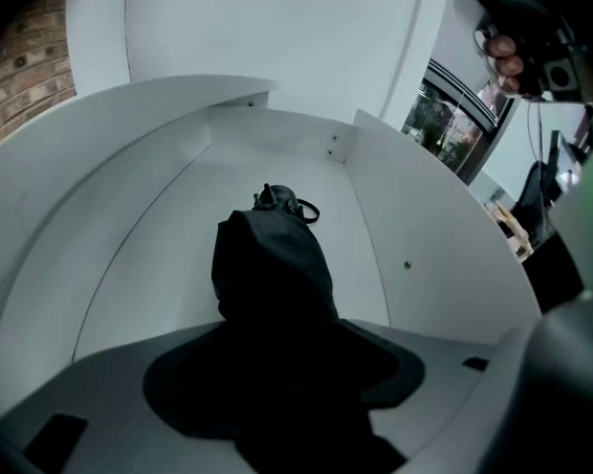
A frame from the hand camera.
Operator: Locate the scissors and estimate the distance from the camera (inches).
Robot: Not in frame.
